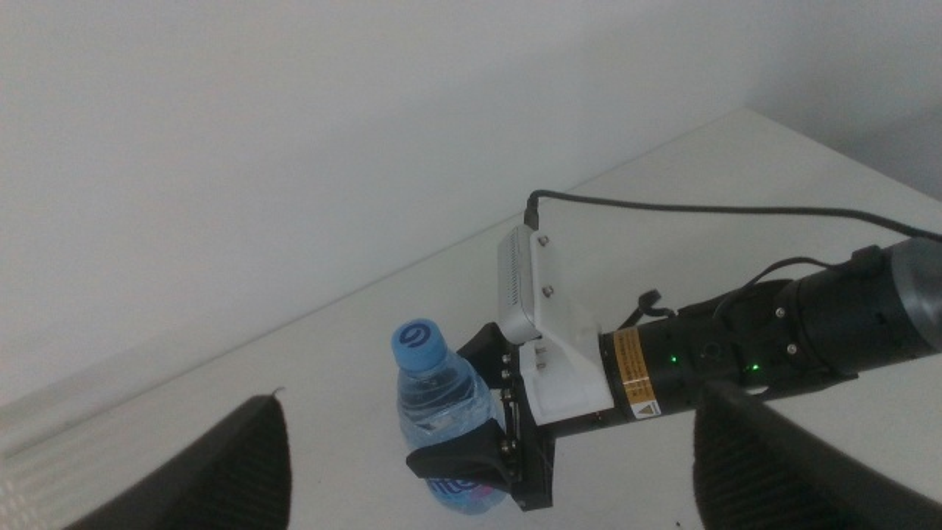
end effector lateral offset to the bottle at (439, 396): left 23 millimeters
